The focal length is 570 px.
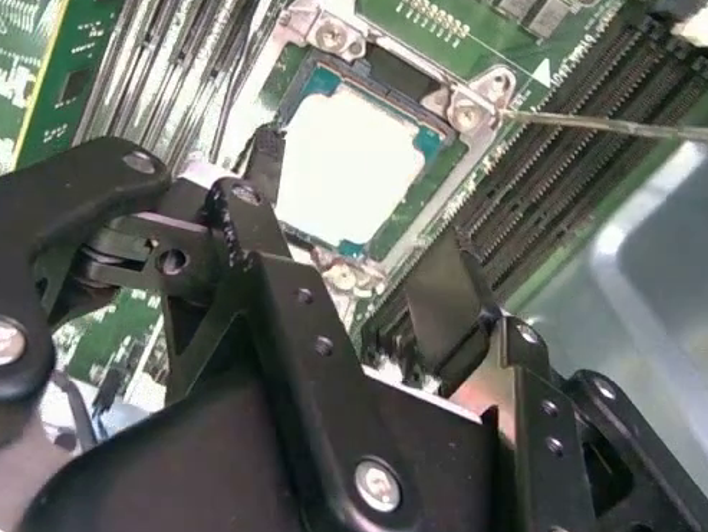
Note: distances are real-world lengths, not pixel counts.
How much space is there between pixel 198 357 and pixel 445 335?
5.6 centimetres

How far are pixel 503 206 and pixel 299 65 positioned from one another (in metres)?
0.082

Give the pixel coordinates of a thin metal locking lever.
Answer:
[609, 122]

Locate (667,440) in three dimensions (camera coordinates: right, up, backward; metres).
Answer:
(0.080, -0.045, -0.153)

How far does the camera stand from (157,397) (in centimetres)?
24.4

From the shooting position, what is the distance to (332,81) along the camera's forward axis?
163 millimetres

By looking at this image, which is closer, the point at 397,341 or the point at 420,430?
the point at 420,430

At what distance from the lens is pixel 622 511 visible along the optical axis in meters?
0.097

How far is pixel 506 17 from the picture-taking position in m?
0.160

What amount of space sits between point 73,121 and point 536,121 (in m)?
0.136

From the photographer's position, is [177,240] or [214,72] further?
[214,72]

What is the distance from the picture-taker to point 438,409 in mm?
91

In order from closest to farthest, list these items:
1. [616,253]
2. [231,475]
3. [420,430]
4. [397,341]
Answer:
[231,475], [420,430], [616,253], [397,341]

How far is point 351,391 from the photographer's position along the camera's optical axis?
0.073m

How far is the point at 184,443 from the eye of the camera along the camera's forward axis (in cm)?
6.3

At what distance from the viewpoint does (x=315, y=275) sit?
92 mm

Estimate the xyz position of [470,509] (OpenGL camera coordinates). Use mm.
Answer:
(15, -32, -76)

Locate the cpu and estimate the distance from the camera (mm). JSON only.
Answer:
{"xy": [354, 154], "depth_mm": 174}
